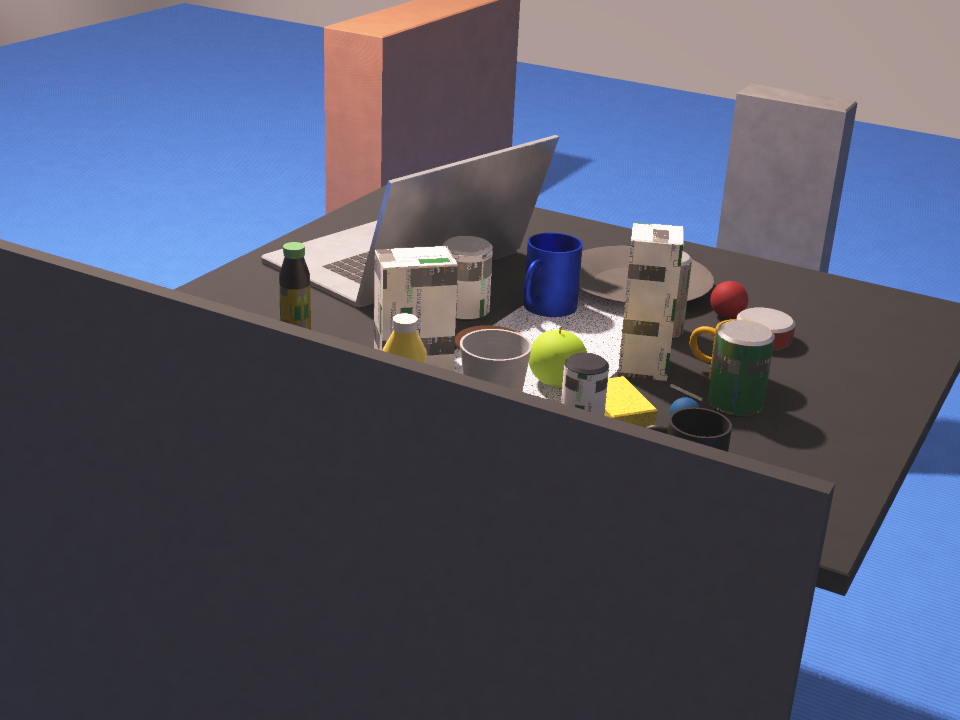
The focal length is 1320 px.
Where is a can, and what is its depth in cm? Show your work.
Position in the image: (472, 276)
Endpoints: (466, 236), (480, 318)
Apparent span = sqrt((480 - 466)^2 + (318 - 236)^2) = 83 px
Real span ≈ 12.3 cm
Depth = focal length * real span / apparent span = 1320 * 12.3 / 83 = 195.6 cm
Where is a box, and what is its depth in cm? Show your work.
Position in the image: (650, 301)
Endpoints: (643, 378), (659, 225)
Apparent span = sqrt((659 - 643)^2 + (378 - 225)^2) = 154 px
Real span ≈ 21.2 cm
Depth = focal length * real span / apparent span = 1320 * 21.2 / 154 = 181.7 cm
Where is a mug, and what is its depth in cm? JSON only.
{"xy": [552, 274], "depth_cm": 195.3}
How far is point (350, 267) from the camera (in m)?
2.09
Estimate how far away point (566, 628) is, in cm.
129.0
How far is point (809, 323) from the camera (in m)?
2.01
